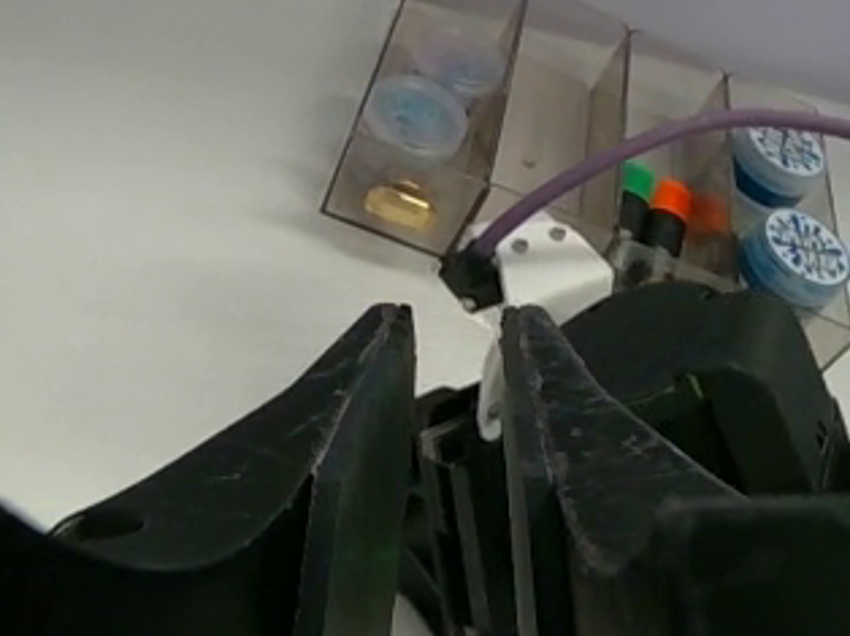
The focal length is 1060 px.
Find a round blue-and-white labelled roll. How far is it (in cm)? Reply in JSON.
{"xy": [797, 261], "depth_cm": 62.4}
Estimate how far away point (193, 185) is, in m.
0.579
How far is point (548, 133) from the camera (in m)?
0.731
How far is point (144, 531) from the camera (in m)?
0.069
